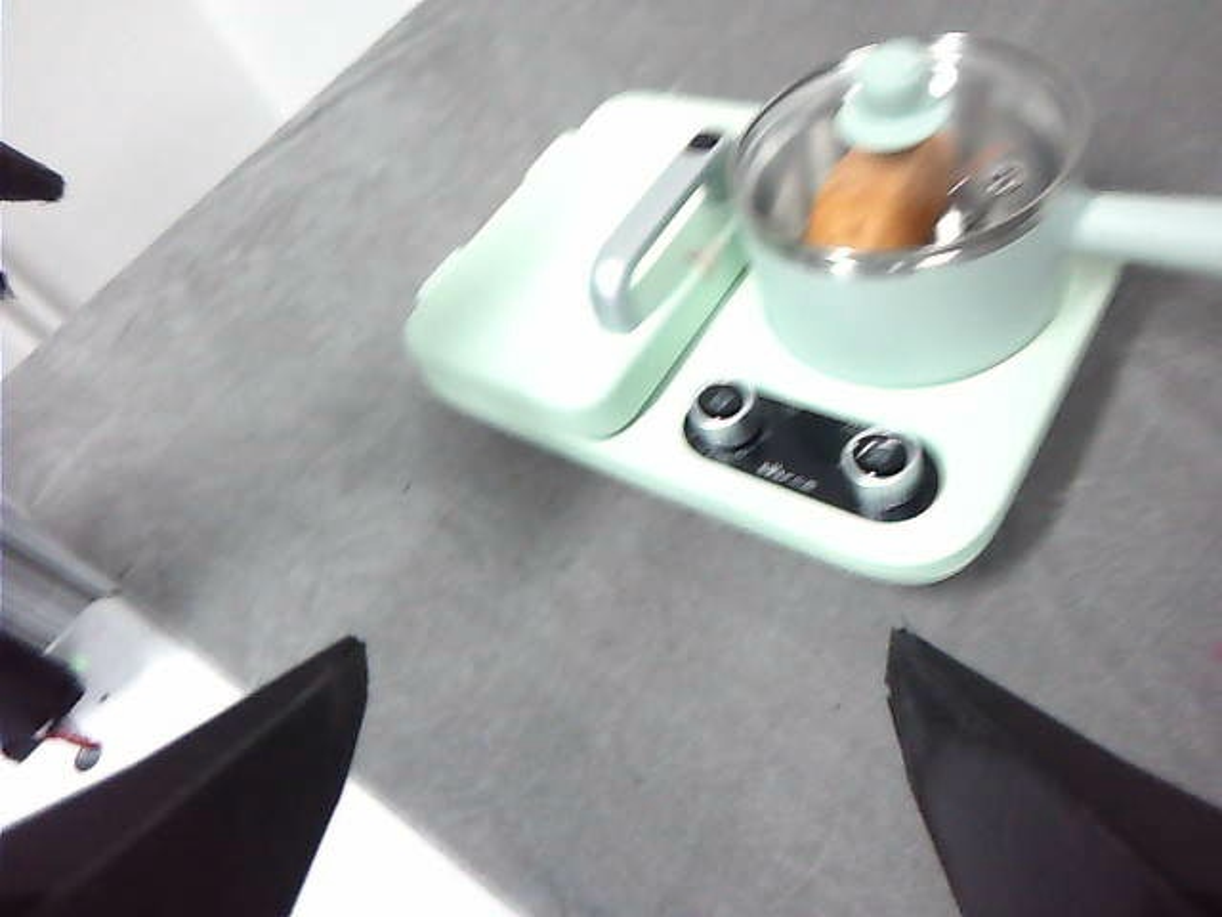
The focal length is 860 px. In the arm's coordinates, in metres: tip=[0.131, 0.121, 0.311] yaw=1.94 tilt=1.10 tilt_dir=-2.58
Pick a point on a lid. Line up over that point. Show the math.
Lid: at (993, 115)
Where the gripper would land: below the picture
Error right in the picture ≈ 0.128 m
Error up in the picture ≈ 0.333 m
Picture right, in the arm's axes = (cos(yaw), sin(yaw)) = (cos(1.94), sin(1.94)) = (-0.361, 0.933)
Picture up, in the arm's axes = (-sin(yaw), cos(yaw)) = (-0.933, -0.361)
Move = error right · picture right + error up · picture up = 0.128 · (-0.361, 0.933) + 0.333 · (-0.933, -0.361) = (-0.357, -0.001) m
New position = tip + move = (0.131, 0.121) + (-0.357, -0.001) = (-0.226, 0.120) m
Length of the move = √((-0.357)² + (-0.001)²) = 0.357 m
Lined up before the move (within 0.02 m)? 0.357 ≥ 0.02, so no
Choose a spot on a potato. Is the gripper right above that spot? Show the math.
Potato: at (883, 197)
Where the gripper would land: below the picture
Error right in the picture ≈ 0.070 m
Error up in the picture ≈ 0.290 m
Picture right, in the arm's axes = (cos(yaw), sin(yaw)) = (cos(1.94), sin(1.94)) = (-0.361, 0.933)
Picture up, in the arm's axes = (-sin(yaw), cos(yaw)) = (-0.933, -0.361)
Move = error right · picture right + error up · picture up = 0.070 · (-0.361, 0.933) + 0.290 · (-0.933, -0.361) = (-0.296, -0.039) m
New position = tip + move = (0.131, 0.121) + (-0.296, -0.039) = (-0.165, 0.082) m
Length of the move = √((-0.296)² + (-0.039)²) = 0.299 m
Lined up (within 0.02 m)? 0.299 ≥ 0.02, so no
